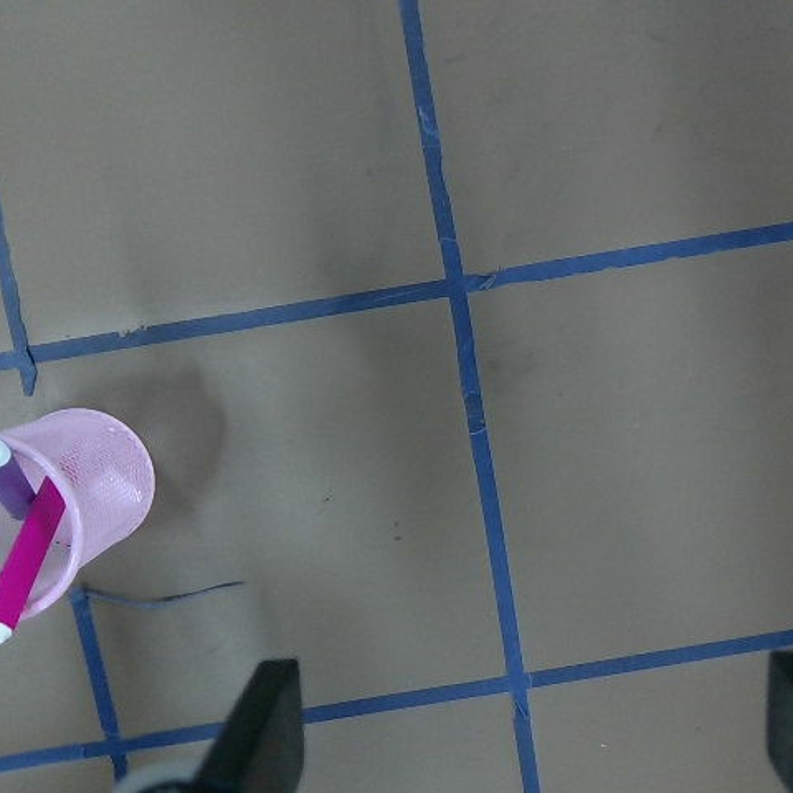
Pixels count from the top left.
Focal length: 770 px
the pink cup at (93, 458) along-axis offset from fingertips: 23 cm
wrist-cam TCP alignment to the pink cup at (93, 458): Left 20 cm / up 0 cm
